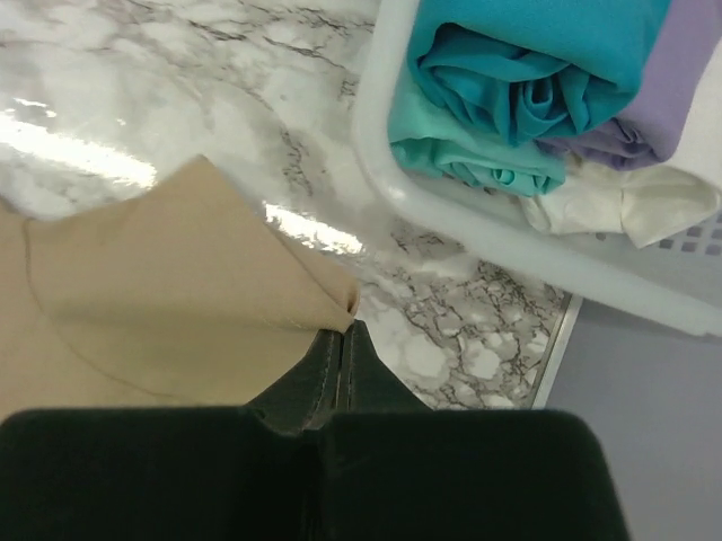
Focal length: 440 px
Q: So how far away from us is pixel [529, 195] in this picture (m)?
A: 0.260 meters.
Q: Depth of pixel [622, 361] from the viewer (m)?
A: Roughly 0.325 meters from the viewpoint.
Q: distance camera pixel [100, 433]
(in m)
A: 0.033 meters or so.
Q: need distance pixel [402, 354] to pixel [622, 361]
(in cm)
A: Around 17.0 centimeters, point to point.
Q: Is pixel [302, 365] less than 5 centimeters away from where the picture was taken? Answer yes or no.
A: No
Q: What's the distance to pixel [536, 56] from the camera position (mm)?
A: Roughly 160 millimeters.
